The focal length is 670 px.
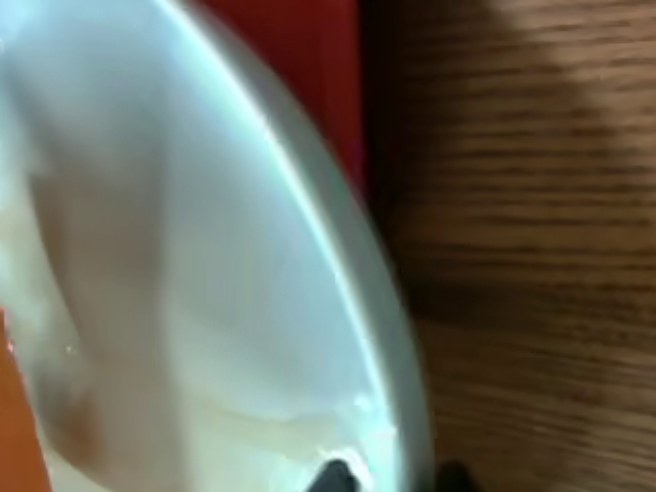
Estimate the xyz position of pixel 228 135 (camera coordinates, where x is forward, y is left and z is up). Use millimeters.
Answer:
(118, 17, 19)

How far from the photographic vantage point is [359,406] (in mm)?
116

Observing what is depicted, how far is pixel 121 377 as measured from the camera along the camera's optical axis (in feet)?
0.52

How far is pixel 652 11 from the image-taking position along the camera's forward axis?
0.09 m

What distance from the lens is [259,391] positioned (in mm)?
134

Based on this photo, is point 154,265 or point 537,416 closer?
point 537,416

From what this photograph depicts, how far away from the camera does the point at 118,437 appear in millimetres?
163

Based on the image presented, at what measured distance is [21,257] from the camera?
166 millimetres

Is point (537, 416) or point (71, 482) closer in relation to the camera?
point (537, 416)

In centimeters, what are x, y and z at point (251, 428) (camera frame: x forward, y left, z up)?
(13.7, 1.5, -3.7)

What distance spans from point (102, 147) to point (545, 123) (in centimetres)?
8.9

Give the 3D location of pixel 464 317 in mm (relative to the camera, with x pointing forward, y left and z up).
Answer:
(119, -25, -13)

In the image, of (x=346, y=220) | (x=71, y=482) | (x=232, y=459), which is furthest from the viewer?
(x=71, y=482)

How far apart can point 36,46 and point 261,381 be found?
0.08 m

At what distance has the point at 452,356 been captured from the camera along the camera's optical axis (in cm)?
12.3

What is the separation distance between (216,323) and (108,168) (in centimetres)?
3.9

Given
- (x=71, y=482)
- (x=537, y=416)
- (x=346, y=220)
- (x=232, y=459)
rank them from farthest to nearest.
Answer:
(x=71, y=482) > (x=232, y=459) > (x=537, y=416) > (x=346, y=220)

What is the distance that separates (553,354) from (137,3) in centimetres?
9.3

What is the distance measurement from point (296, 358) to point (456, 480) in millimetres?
48

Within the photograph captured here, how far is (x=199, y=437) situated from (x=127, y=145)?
0.206 feet

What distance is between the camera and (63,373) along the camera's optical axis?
169 mm

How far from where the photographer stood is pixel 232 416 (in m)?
0.14
